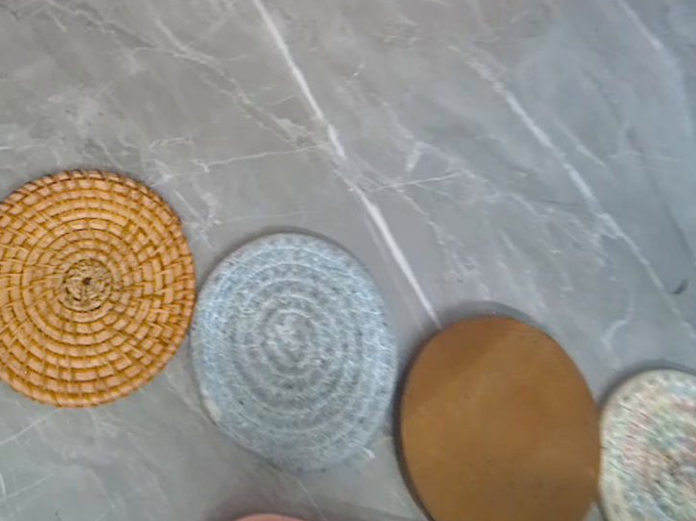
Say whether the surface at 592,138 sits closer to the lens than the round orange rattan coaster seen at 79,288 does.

nope

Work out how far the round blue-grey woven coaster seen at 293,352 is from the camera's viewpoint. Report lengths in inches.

The depth is 12.5 in.

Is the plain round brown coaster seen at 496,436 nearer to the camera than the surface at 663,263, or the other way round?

The plain round brown coaster seen at 496,436 is closest.

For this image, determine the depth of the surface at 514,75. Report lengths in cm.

Roughly 41.0 cm from the viewpoint.

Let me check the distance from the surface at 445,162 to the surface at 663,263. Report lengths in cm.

Best guess: 14.5 cm.

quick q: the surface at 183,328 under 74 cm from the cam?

yep

